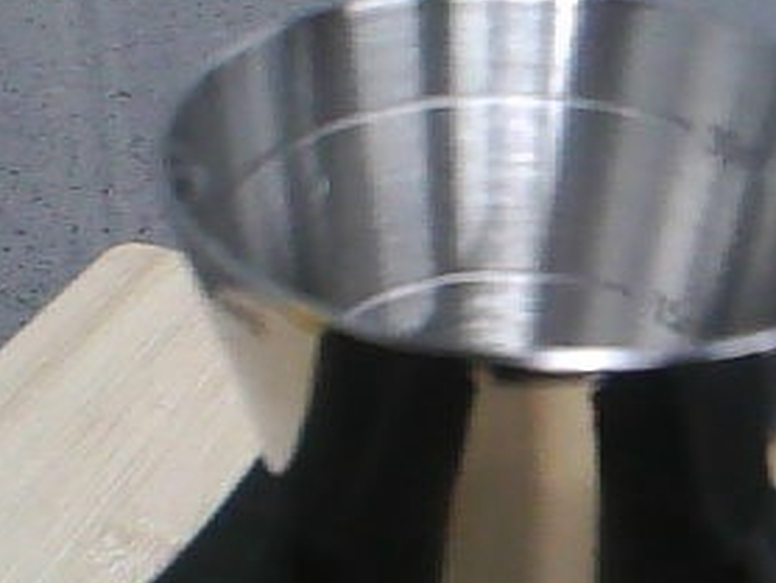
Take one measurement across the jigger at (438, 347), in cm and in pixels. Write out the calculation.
Real size ~ 3.9 cm
Edge pixels: (172, 192), (751, 529)
Size in the image = sqrt((751 - 172)**2 + (529 - 192)**2) = 670 px
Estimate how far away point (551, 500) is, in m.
0.070
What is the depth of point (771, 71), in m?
0.096
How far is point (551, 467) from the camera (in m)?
0.068
